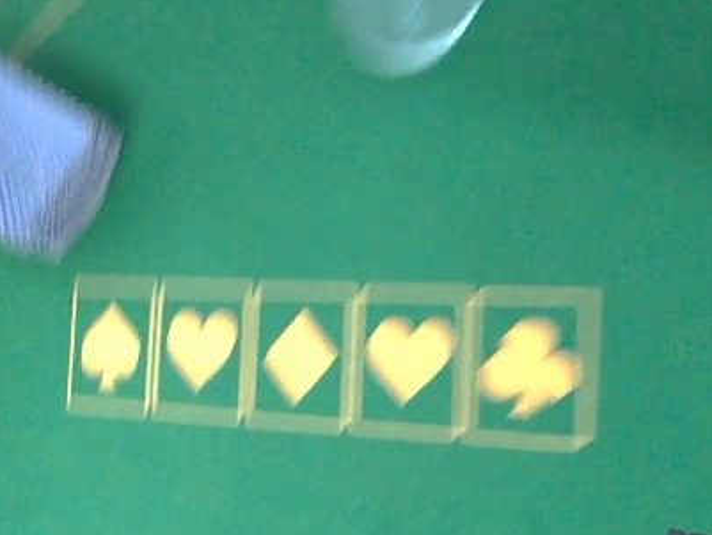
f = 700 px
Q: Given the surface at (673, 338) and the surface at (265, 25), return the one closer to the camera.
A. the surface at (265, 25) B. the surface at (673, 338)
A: B.
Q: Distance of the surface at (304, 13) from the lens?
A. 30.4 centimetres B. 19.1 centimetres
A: A.
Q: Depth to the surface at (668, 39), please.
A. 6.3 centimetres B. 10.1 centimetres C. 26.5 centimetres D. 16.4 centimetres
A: C.
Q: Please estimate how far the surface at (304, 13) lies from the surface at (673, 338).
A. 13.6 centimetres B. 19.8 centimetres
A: B.
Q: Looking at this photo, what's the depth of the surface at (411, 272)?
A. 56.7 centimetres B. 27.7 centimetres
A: B.
